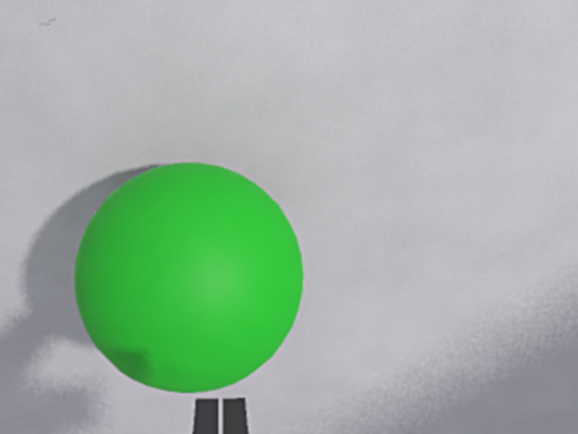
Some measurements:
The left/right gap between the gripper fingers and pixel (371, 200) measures 5.0 cm right.
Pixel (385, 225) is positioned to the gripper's right.
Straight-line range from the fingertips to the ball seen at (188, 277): 4.3 cm.
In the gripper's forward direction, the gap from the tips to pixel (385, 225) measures 9.8 cm.
